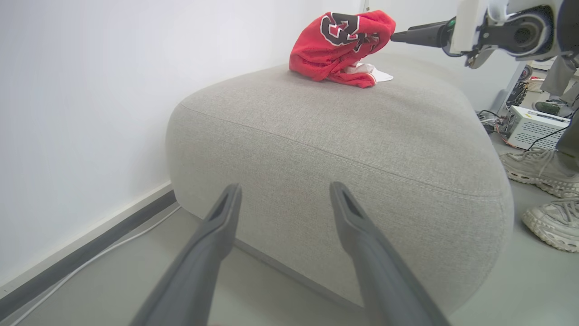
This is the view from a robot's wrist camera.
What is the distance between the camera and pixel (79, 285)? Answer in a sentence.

The depth of pixel (79, 285) is 414 millimeters.

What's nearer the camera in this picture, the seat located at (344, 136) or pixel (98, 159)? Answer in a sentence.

Between the seat located at (344, 136) and pixel (98, 159), the one more in the foreground is the seat located at (344, 136).

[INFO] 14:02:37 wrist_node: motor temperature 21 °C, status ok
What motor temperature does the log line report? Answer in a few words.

21 °C

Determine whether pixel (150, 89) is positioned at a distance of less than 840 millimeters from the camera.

yes

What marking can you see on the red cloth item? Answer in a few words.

Black lettering with white outlines

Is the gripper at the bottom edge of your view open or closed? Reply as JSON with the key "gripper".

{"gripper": "open"}

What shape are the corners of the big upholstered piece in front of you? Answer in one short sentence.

Its corners are rounded.

